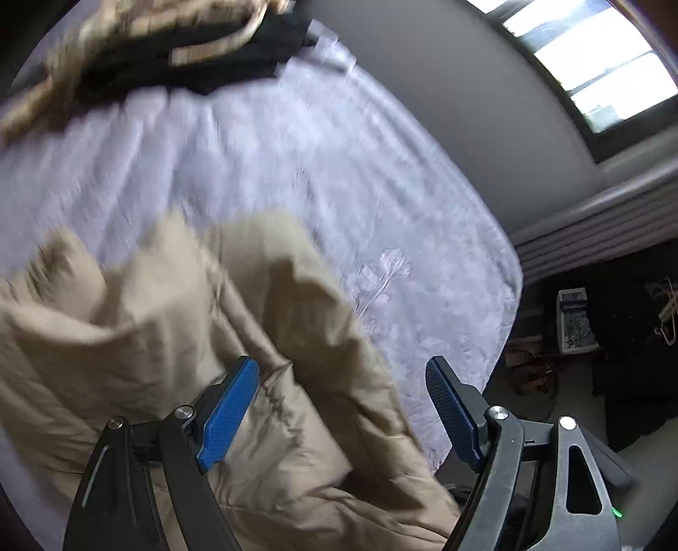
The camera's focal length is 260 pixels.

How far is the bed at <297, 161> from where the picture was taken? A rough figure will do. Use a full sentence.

The bed at <297, 161> is at a depth of 0.32 meters.

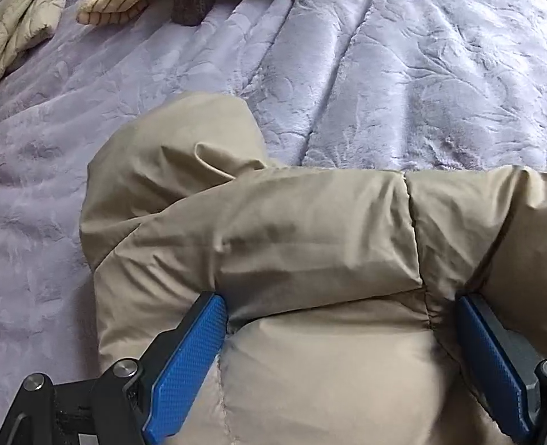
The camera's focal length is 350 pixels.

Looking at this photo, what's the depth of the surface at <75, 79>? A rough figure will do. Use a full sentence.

From the viewpoint of this photo, the surface at <75, 79> is 0.42 meters away.

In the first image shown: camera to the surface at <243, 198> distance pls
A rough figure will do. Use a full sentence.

The surface at <243, 198> has a depth from the camera of 0.28 meters.

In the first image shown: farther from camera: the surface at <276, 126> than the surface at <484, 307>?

no

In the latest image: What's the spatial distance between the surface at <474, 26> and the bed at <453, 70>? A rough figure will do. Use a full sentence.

The real-world distance between the surface at <474, 26> and the bed at <453, 70> is approximately 0.08 meters.

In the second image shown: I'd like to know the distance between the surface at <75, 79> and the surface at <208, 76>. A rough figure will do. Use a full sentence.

The distance separating the surface at <75, 79> and the surface at <208, 76> is roughly 0.25 meters.

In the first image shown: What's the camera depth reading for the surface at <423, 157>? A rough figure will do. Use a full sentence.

The range from the camera to the surface at <423, 157> is 0.47 meters.

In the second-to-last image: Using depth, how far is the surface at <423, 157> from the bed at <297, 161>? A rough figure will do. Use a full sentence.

The 3D distance between the surface at <423, 157> and the bed at <297, 161> comes to 0.29 meters.

